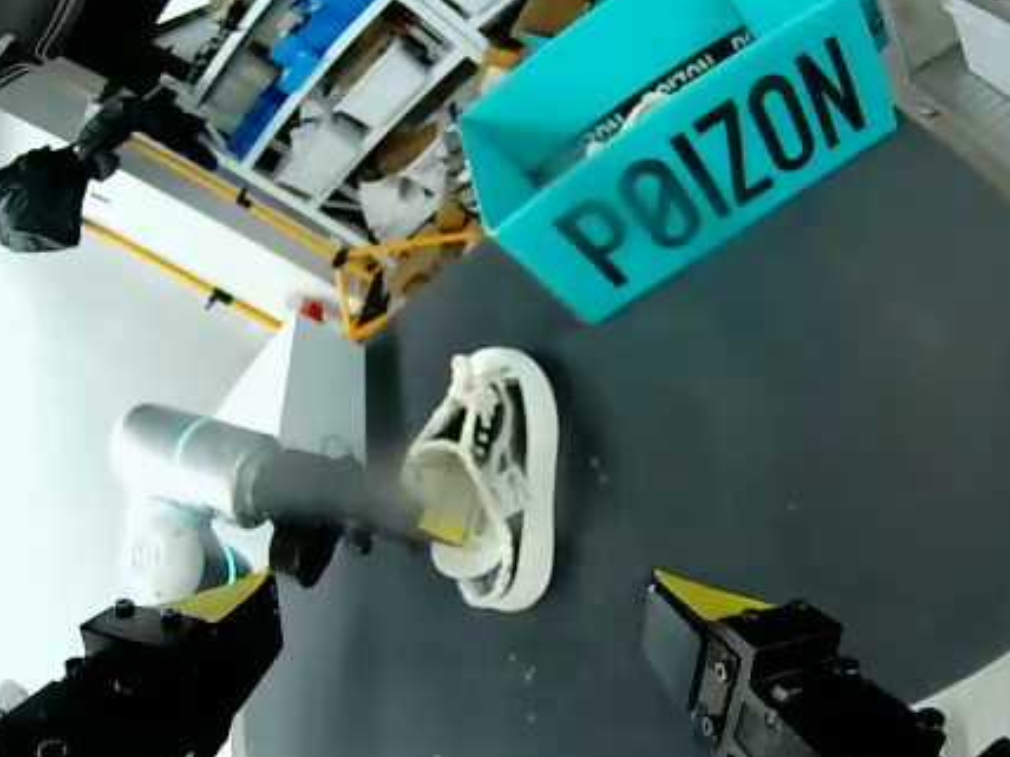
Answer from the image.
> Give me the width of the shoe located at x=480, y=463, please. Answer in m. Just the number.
0.133
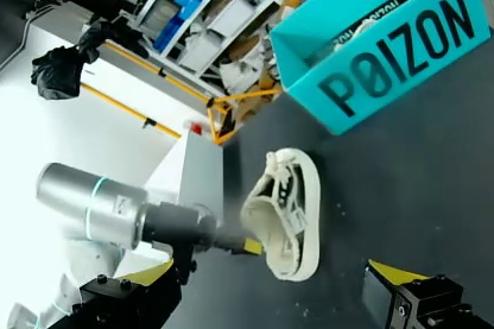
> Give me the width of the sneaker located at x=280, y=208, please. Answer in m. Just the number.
0.135
